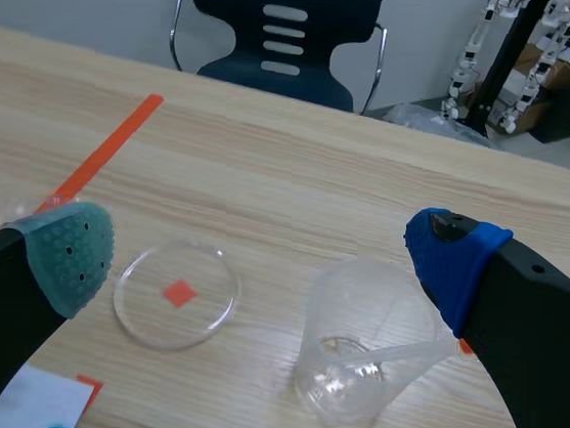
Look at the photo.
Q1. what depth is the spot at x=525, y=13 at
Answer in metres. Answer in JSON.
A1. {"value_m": 1.333}

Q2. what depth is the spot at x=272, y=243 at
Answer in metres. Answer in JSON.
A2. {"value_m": 0.357}

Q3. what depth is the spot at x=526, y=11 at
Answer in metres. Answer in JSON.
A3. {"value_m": 1.329}

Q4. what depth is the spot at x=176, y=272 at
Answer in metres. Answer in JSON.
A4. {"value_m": 0.327}

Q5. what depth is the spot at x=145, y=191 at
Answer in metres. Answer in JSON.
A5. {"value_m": 0.382}

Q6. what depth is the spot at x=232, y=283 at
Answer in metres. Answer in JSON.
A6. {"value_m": 0.326}

